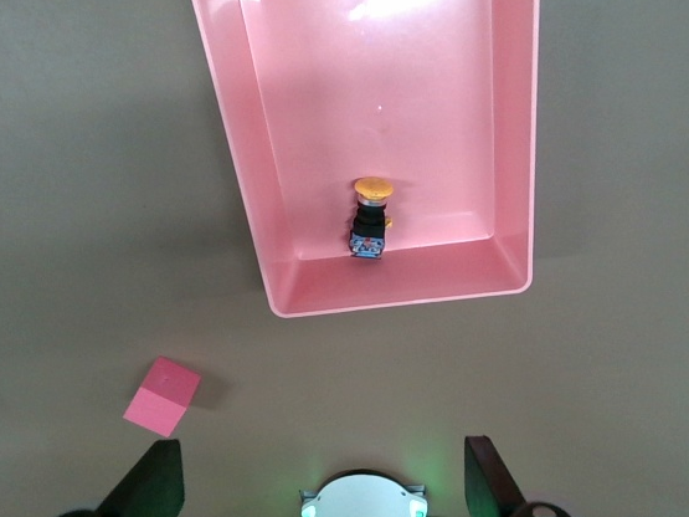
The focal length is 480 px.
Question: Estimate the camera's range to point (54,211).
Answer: 52.5 cm

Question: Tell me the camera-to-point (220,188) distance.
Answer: 50.5 cm

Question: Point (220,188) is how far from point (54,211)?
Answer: 18.8 cm

